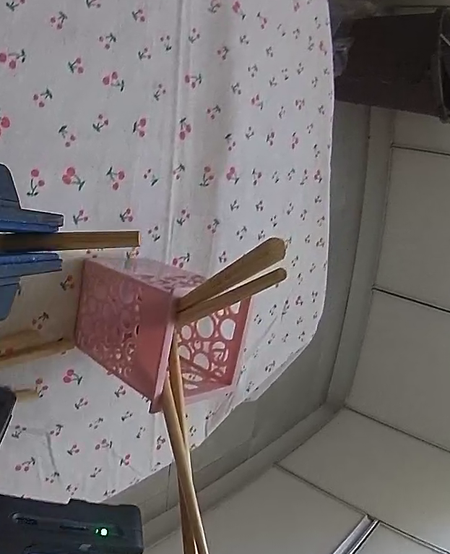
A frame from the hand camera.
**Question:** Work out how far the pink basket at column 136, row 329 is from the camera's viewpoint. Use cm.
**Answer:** I'd estimate 26.6 cm.

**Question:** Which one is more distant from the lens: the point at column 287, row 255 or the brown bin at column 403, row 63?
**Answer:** The brown bin at column 403, row 63 is deeper.

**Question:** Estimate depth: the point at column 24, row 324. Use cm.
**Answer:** Estimated at 28.3 cm.

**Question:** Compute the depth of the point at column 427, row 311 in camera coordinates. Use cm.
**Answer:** The point at column 427, row 311 sits about 115.1 cm away.

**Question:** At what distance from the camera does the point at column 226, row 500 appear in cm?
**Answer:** Roughly 96.9 cm from the viewpoint.

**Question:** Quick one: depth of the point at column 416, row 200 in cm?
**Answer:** 112.0 cm from the camera.

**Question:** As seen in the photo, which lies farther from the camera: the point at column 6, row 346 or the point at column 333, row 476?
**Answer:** the point at column 333, row 476

